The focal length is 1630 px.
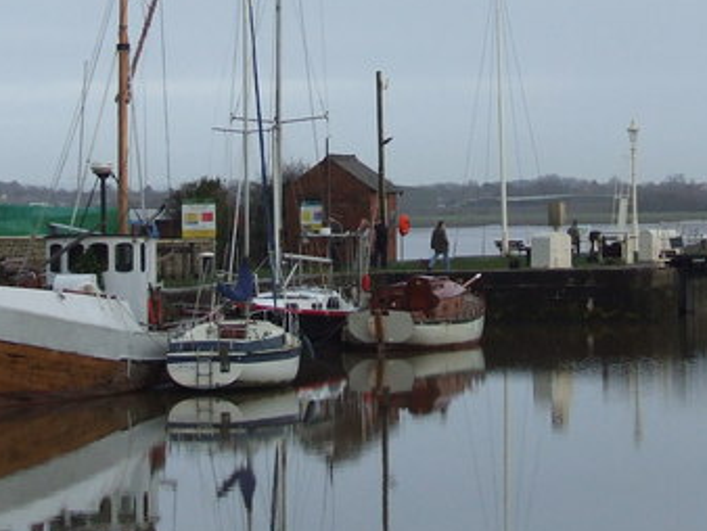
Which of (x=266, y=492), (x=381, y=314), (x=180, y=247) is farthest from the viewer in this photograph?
(x=180, y=247)

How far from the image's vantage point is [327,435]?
87.1ft

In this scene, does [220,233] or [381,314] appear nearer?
[381,314]

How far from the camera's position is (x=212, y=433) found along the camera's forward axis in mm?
26686

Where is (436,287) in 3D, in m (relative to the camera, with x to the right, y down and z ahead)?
(2.17, 0.58, 42.84)

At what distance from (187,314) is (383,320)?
521 cm

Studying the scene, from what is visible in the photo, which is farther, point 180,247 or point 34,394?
point 180,247

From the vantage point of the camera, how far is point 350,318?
40875mm

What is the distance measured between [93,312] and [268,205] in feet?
57.1

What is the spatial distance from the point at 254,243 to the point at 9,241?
15.3 meters

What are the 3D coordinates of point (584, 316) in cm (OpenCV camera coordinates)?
(689, 153, 4850)

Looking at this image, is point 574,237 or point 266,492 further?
point 574,237

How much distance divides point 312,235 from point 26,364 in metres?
22.6

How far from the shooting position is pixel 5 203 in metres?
49.4

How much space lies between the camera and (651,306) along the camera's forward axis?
162 ft

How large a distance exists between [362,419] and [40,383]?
5.70 meters

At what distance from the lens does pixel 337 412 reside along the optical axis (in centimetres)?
2967

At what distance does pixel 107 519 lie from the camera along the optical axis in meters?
19.4

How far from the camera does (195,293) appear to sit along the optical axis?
4150 centimetres

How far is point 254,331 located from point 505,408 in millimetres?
5116

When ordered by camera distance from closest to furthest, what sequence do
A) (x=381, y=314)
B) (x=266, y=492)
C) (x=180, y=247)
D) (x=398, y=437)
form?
(x=266, y=492)
(x=398, y=437)
(x=381, y=314)
(x=180, y=247)

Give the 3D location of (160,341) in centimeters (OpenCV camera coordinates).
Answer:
(-378, 149, 3206)

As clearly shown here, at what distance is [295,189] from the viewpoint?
2359 inches
